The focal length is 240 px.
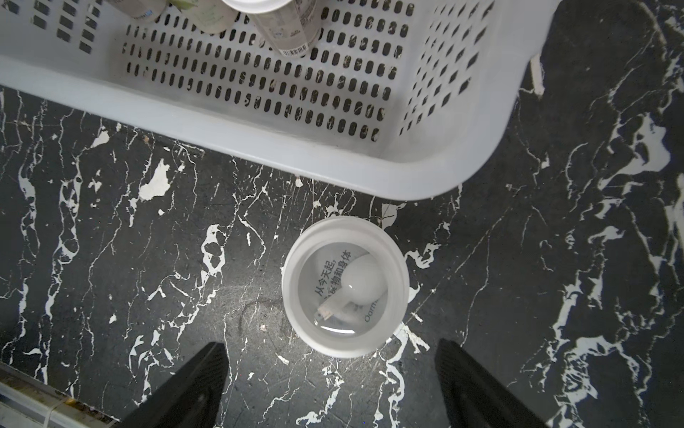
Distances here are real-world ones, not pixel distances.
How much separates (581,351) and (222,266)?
0.961 ft

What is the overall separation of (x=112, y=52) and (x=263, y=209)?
0.20 m

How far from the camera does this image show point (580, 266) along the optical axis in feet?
0.59

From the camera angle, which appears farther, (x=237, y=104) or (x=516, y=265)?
(x=237, y=104)

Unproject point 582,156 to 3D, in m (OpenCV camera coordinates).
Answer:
(0.188, -0.042, 0.179)

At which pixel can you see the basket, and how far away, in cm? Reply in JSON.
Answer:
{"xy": [259, 148], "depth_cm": 10.3}

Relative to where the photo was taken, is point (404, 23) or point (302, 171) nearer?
point (302, 171)

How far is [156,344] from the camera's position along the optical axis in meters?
0.23

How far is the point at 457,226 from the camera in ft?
0.63

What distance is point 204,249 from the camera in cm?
22.1

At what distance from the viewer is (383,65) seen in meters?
0.20

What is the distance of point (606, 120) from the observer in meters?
0.18

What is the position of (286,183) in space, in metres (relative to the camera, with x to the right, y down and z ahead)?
(-0.040, -0.027, 0.211)

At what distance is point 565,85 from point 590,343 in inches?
7.11

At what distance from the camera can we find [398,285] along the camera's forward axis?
0.12m

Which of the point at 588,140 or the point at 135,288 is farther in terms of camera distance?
the point at 135,288

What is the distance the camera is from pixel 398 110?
0.19 m

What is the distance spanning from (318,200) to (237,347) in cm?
14.3
